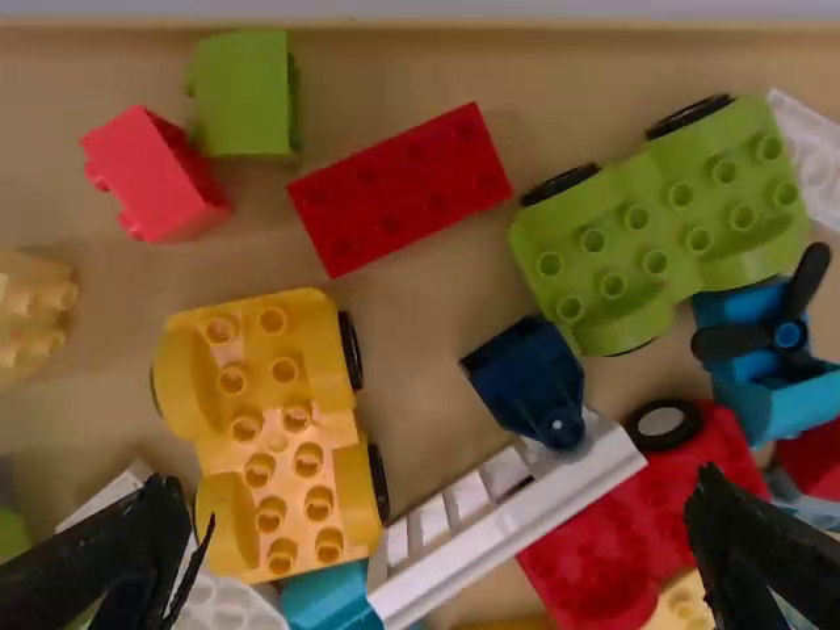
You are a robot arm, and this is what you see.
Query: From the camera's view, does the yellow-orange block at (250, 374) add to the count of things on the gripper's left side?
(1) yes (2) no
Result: 1
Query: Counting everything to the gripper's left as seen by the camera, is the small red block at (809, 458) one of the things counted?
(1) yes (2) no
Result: 2
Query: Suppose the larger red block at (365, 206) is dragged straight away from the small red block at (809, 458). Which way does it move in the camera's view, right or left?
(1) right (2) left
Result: 2
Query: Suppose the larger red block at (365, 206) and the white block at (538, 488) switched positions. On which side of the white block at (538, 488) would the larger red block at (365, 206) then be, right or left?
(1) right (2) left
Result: 1
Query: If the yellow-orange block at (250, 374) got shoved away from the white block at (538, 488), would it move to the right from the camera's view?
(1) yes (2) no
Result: 2
